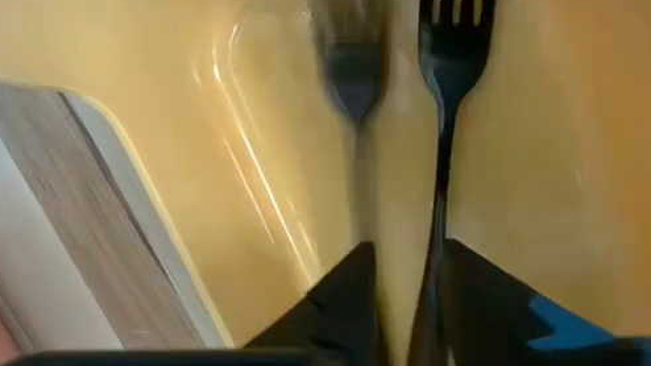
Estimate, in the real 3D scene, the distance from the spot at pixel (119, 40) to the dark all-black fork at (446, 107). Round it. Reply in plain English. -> Best guess: 10 cm.
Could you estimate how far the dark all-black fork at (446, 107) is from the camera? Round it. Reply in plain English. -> I'd say 14 cm.
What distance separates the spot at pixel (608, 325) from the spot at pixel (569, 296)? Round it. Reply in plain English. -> ~2 cm
